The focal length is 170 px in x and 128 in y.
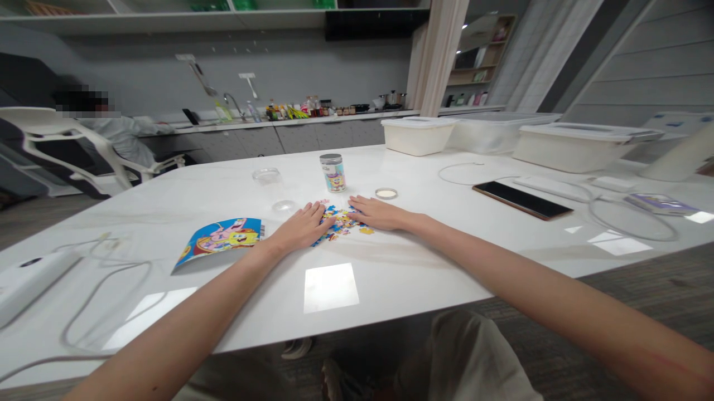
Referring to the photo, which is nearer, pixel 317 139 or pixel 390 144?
pixel 390 144

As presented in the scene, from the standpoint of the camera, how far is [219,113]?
1.993 metres

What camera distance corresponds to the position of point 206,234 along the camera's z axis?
0.312m

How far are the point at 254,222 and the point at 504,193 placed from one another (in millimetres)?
559

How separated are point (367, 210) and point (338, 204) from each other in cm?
10.0

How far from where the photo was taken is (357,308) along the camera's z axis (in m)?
1.939

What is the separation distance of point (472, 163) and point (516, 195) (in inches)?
10.11

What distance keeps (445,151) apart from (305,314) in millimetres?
2244

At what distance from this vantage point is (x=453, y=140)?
27.92 inches

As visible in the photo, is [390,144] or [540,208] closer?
[540,208]

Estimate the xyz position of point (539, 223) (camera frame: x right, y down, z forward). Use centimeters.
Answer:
(33.9, 5.4, 31.6)

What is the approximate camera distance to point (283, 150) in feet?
6.634

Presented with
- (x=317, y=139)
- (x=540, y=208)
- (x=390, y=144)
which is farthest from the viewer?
(x=317, y=139)

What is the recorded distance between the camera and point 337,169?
41.9cm

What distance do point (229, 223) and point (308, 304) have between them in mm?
2057

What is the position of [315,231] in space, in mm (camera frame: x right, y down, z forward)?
(-67, 70, 301)

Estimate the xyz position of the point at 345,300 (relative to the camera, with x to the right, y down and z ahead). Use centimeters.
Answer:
(-9.9, 147.6, 194.9)

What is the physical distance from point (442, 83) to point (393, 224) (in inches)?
83.59

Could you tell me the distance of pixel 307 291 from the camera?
79.33 inches

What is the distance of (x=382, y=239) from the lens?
0.305 metres

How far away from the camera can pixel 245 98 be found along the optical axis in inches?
77.66

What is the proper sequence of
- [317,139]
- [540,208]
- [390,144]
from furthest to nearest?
1. [317,139]
2. [390,144]
3. [540,208]
